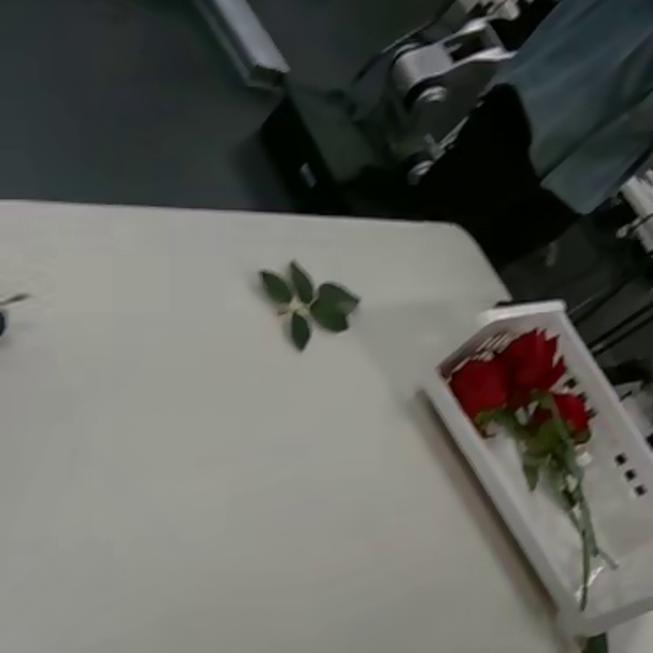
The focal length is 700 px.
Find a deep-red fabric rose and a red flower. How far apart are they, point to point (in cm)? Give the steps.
Deep-red fabric rose: at (528, 364), depth: about 80.7 cm
Red flower: at (477, 387), depth: about 78.4 cm
Difference across the image: about 6.7 cm
Depth difference = 80.7 - 78.4 = 2.3 cm
Total distance = sqrt(difference across the image^2 + depth difference^2) = sqrt(6.7^2 + 2.3^2) = 7.1 cm
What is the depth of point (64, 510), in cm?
44.0
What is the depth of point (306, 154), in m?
2.220
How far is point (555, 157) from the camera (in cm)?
141.9
